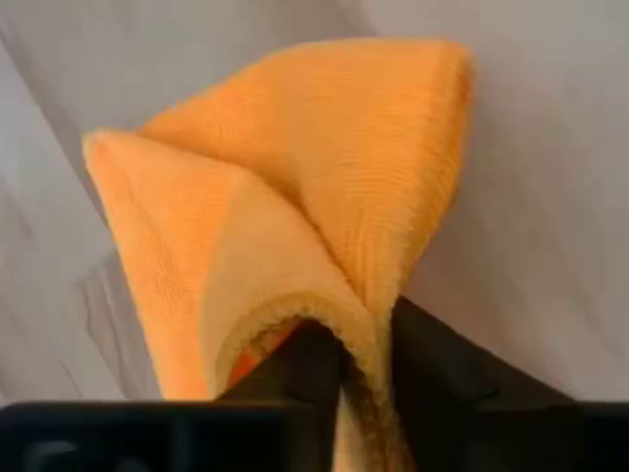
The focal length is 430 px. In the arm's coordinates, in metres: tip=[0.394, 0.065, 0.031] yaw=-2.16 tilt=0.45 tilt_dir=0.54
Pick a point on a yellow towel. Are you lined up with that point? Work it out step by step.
Yellow towel: pixel (275, 189)
Spot straight below the gripper: (409, 272)
Offset right in the picture ≈ -0.034 m
Offset up in the picture ≈ 0.030 m
Picture right, in the arm's axes = (cos(yaw), sin(yaw)) = (cos(-2.16), sin(-2.16)) = (-0.556, -0.831)
Picture up, in the arm's axes = (-sin(yaw), cos(yaw)) = (0.831, -0.556)
Move = offset right · picture right + offset up · picture up = -0.034 · (-0.556, -0.831) + 0.030 · (0.831, -0.556) = (0.044, 0.012) m
Target = tip + move = (0.394, 0.065) + (0.044, 0.012) = (0.438, 0.077) m
Distance to move = √(0.044² + 0.012²) = 0.046 m
Lined up (within 0.02 m)? 0.046 ≥ 0.02, so no
